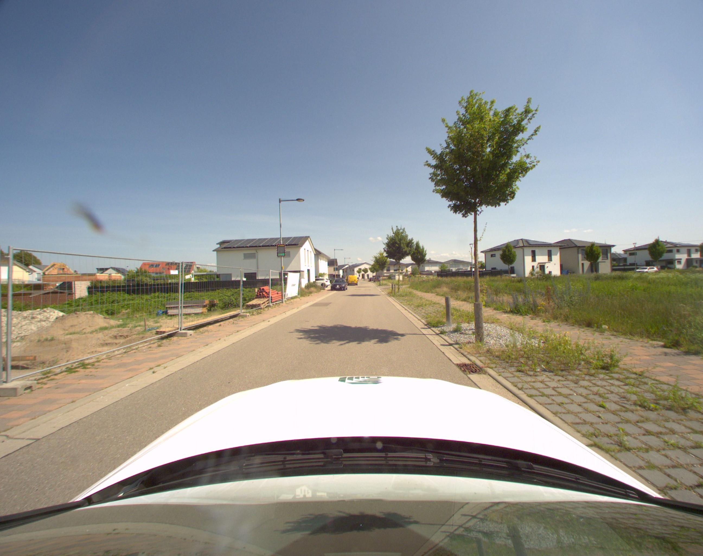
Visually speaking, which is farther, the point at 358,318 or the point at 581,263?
the point at 581,263

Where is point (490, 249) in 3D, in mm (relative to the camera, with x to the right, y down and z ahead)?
(30436, -6088, 59873)

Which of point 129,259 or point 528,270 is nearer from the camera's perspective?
point 129,259

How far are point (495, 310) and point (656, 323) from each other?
15.6 ft

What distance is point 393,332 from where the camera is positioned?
730 centimetres

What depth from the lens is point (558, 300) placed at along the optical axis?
25.8 ft

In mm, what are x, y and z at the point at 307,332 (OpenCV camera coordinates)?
(-1353, 1552, 7351)

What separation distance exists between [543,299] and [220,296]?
2797cm

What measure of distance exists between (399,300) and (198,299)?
21.8 metres

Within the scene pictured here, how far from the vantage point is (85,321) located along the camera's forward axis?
1828 cm

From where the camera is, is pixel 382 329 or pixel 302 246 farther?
pixel 302 246

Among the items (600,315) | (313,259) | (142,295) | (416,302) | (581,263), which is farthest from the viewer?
(581,263)

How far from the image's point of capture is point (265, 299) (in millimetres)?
14054

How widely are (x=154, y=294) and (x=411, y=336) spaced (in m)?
33.0

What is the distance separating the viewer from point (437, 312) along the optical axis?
381 inches

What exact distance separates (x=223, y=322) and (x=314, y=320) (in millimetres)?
3142

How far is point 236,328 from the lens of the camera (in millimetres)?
8054

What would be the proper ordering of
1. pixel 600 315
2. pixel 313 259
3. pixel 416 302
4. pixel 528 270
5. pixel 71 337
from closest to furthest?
pixel 600 315
pixel 416 302
pixel 71 337
pixel 313 259
pixel 528 270

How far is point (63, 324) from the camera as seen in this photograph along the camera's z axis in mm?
17535

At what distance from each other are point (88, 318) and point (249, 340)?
20.2 meters

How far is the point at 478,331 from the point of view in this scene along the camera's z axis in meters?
5.68

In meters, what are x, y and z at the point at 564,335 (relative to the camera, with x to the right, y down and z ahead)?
(3.98, 1.12, 5.03)

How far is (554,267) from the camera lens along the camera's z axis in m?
52.3
